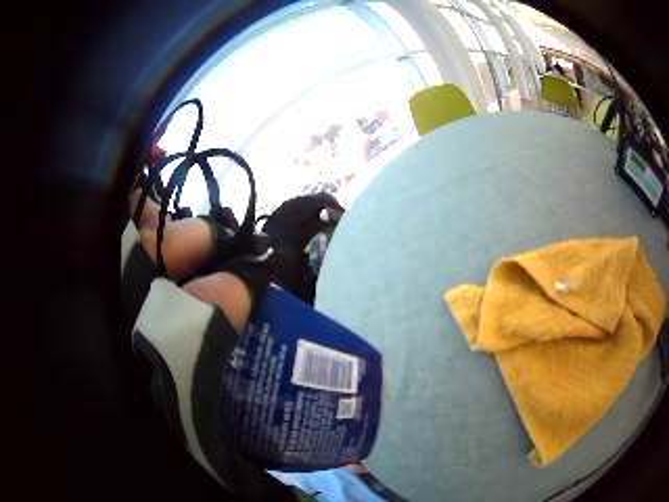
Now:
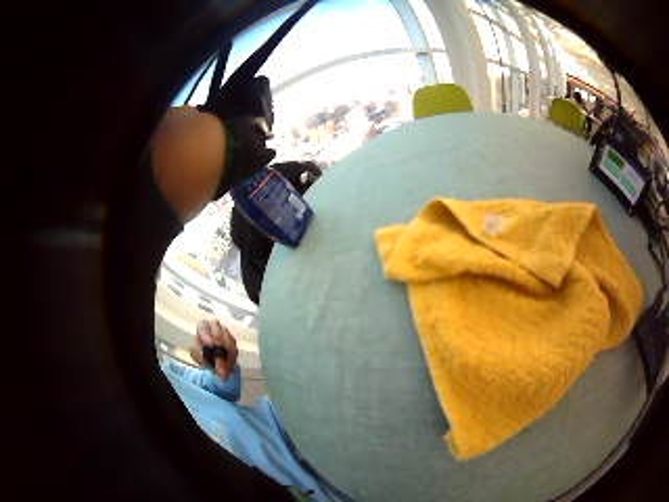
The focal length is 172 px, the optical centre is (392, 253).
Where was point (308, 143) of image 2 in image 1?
[309, 166]
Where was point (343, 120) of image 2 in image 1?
[338, 137]
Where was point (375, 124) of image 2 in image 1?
[370, 135]
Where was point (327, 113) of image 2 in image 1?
[321, 134]
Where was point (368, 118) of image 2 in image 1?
[363, 130]
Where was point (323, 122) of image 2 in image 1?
[319, 143]
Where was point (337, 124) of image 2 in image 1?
[333, 142]
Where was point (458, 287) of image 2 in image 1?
[541, 349]
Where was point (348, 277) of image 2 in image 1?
[427, 347]
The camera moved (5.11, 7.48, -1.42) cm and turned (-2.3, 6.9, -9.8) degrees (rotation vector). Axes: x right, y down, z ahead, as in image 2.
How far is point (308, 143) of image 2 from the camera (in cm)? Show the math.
Match in image 1: (309, 166)
Lens distortion: too large to triangulate
Estimated depth ≈ 266.1 cm
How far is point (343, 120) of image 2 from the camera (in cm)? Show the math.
Match in image 1: (338, 137)
Lens distortion: too large to triangulate
Estimated depth ≈ 256.8 cm
